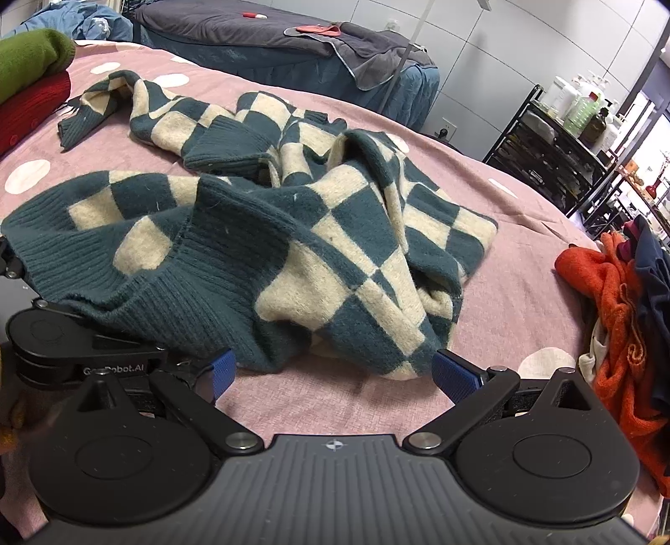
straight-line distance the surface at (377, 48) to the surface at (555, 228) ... 30 inches
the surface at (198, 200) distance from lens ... 7 inches
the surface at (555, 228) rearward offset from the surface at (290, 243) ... 6 inches
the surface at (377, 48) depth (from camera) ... 29 inches
